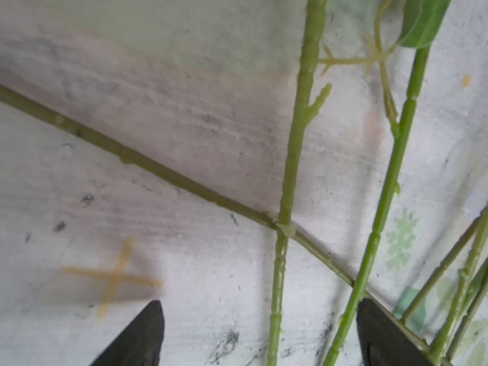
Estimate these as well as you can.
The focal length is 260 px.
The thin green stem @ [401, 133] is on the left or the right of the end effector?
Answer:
Right!
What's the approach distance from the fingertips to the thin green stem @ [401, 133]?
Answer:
0.040 m more.
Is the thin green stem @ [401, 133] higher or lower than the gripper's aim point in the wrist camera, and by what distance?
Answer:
It's 0.051 m up.
